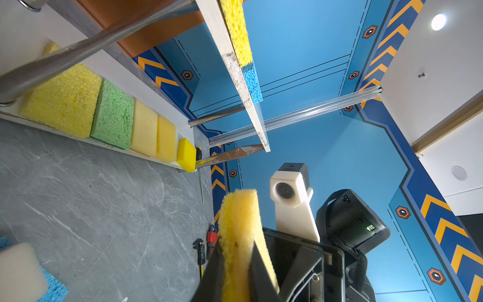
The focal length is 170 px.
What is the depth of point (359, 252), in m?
0.230
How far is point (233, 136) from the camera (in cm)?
102.4
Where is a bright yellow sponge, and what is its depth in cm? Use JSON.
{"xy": [187, 151], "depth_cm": 54.6}
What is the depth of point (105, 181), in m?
0.367
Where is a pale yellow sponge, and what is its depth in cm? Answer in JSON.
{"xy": [59, 104], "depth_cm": 24.7}
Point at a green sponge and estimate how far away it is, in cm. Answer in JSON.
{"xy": [114, 109], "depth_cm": 33.5}
